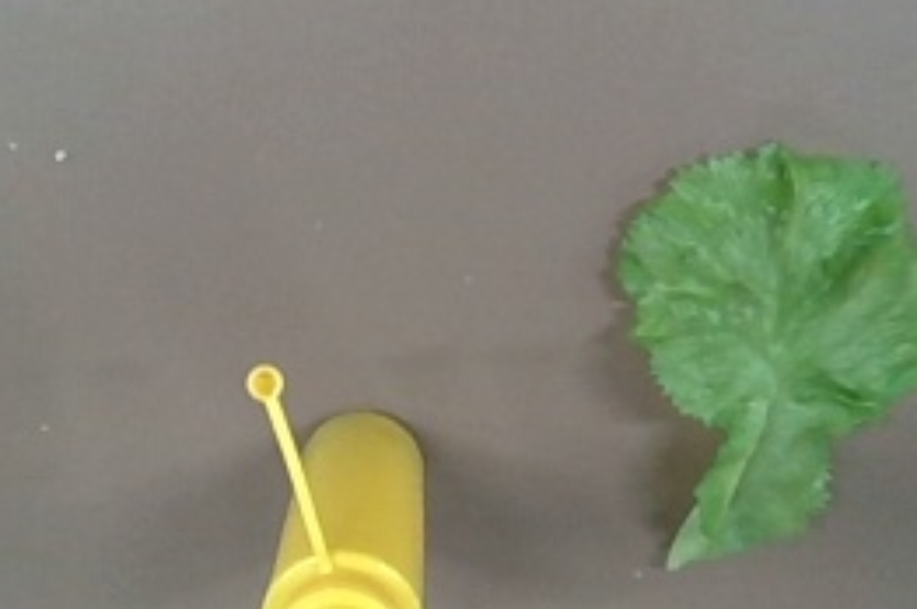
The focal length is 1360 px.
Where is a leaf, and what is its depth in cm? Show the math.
Pixel: (775, 274)
Edge pixels: (753, 151), (818, 513)
Size in the image = √((818 − 753)² + (513 − 151)²) = 368 px
Real size ≈ 14.4 cm
Depth = focal length × real size / size in the image = 1360 × 14.4 / 368 = 53.2 cm
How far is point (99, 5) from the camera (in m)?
0.498
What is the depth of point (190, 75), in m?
0.503
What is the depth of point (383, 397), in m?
0.527
